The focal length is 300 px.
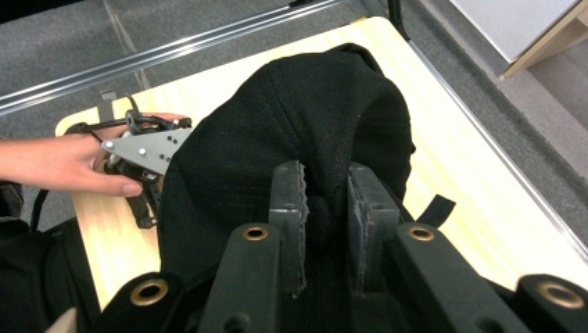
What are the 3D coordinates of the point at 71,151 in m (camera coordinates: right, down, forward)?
(-0.236, -0.015, 0.318)

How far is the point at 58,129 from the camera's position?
0.43 m

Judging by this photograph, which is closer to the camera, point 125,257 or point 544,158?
point 125,257

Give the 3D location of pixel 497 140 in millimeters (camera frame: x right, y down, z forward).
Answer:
(836, -104, 1229)

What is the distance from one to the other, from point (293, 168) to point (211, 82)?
43.0 centimetres

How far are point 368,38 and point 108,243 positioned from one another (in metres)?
0.53

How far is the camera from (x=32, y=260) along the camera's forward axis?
1.380 feet

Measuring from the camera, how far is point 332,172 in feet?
0.33

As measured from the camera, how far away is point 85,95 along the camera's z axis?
1155mm

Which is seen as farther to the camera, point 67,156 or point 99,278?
point 99,278

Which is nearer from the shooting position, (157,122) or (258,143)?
(258,143)

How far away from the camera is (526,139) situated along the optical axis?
1.24m

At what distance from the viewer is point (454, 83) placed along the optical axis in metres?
1.33

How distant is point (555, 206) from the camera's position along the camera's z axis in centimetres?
113.5

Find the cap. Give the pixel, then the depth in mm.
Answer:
(291,118), 119 mm

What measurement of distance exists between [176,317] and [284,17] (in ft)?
4.96

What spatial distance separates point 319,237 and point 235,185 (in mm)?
50

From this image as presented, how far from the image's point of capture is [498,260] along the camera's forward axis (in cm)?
41.6
